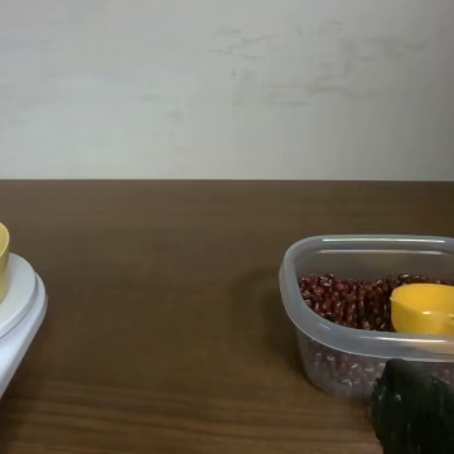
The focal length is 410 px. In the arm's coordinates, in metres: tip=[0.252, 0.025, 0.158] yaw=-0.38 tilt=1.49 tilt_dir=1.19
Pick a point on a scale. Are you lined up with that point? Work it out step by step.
Scale: pixel (1, 320)
Going straight down, the gripper lands: below the image
Error right in the image ~ -0.149 m
Error up in the image ~ 0.172 m
Image right, in the arm's axes = (cos(yaw), sin(yaw)) = (cos(-0.38), sin(-0.38)) = (0.929, -0.371)
Image up, in the arm's axes = (-sin(yaw), cos(yaw)) = (0.371, 0.929)
Move = error right * image right + error up * image up = -0.149 * (0.929, -0.371) + 0.172 * (0.371, 0.929) = (-0.075, 0.215) m
Goal = tip + move = (0.252, 0.025) + (-0.075, 0.215) = (0.177, 0.240) m
Distance to move = sqrt((-0.075)**2 + 0.215**2) = 0.228 m
Lined up (within 0.02 m)? 0.228 >= 0.02, so no
